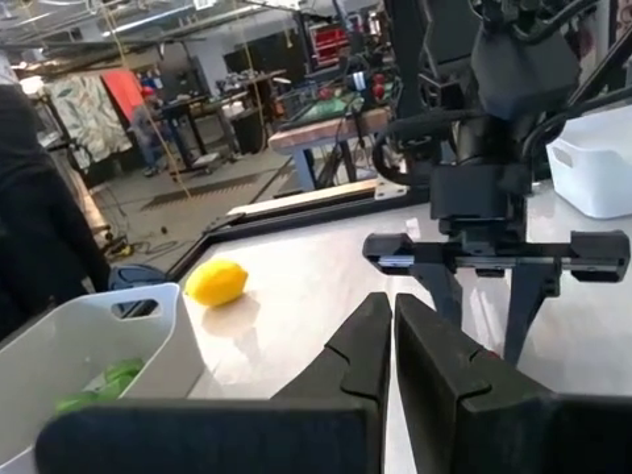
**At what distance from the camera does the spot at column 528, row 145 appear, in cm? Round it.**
25 centimeters

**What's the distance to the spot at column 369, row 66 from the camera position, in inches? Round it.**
63 inches

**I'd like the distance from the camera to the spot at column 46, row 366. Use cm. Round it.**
40 centimeters

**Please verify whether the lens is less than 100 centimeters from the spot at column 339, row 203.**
Yep

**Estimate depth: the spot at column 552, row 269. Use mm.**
256 millimeters

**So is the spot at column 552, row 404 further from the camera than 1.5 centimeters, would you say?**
Yep

